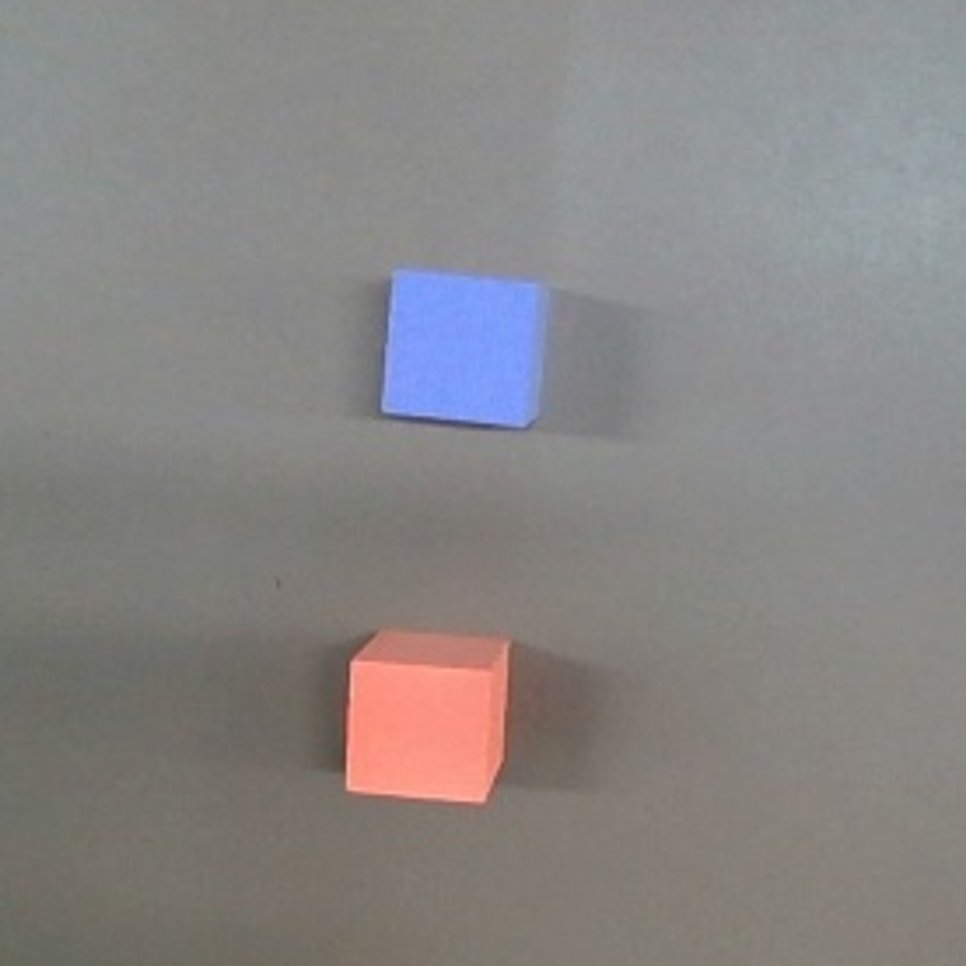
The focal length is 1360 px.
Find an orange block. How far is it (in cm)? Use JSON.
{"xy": [425, 722], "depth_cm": 58.9}
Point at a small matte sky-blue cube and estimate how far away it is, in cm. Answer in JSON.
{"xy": [463, 355], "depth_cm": 56.3}
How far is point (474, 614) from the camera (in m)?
0.64
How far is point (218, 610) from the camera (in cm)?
64.6
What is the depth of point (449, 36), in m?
0.60
